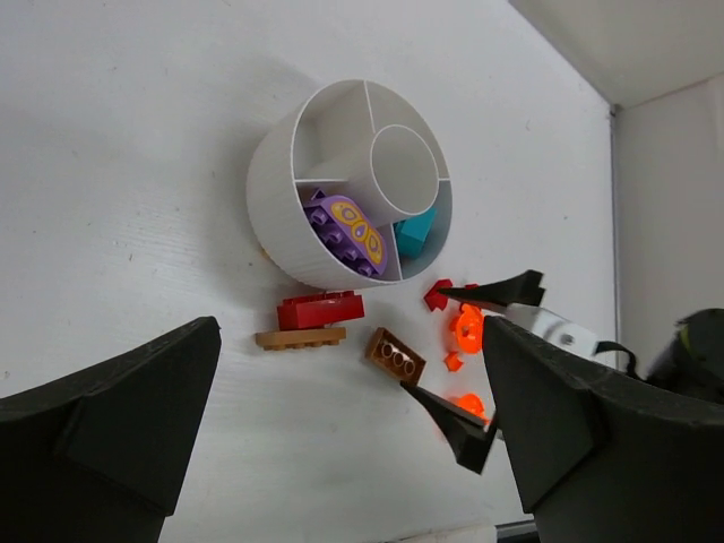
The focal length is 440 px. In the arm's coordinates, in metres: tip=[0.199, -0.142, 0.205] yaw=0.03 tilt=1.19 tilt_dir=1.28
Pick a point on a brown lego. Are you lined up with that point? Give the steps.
Brown lego: at (388, 353)
Spot straight below the gripper: (179, 345)
Error right in the picture: about 0.184 m
Error up in the picture: about -0.005 m
Picture right, in the arm's axes = (cos(yaw), sin(yaw)) = (cos(0.03), sin(0.03)) = (1.000, 0.030)
Picture up, in the arm's axes = (-sin(yaw), cos(yaw)) = (-0.030, 1.000)
Move = error right * picture right + error up * picture up = 0.184 * (1.000, 0.030) + (-0.005) * (-0.030, 1.000) = (0.184, 0.001) m
Goal = tip + move = (0.199, -0.142) + (0.184, 0.001) = (0.383, -0.141) m
Length of the move = sqrt(0.184^2 + 0.001^2) = 0.184 m
Lined up (within 0.02 m)? 0.184 >= 0.02, so no
